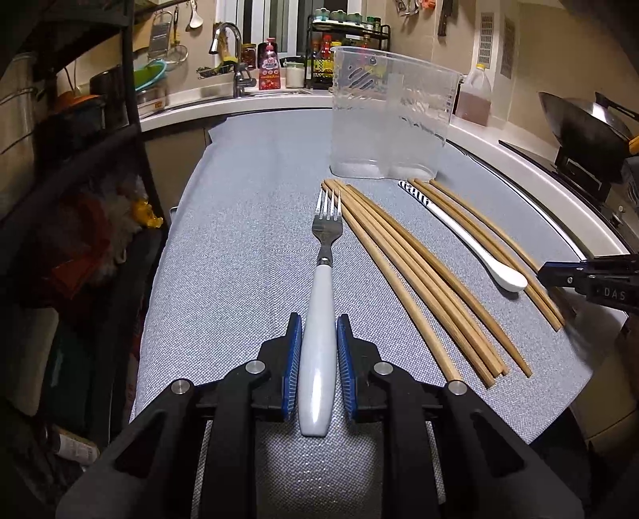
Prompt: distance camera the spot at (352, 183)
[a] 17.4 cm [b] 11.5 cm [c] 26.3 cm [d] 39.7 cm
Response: [c] 26.3 cm

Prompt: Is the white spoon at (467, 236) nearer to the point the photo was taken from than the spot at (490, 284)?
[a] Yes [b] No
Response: [b] No

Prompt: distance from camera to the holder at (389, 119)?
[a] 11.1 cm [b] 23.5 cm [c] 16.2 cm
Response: [b] 23.5 cm

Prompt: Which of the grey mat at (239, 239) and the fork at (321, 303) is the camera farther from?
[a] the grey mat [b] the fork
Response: [a] the grey mat

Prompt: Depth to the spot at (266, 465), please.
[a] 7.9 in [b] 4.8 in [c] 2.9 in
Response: [c] 2.9 in

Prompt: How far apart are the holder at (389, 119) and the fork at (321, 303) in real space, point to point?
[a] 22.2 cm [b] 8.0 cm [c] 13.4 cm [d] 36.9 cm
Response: [a] 22.2 cm

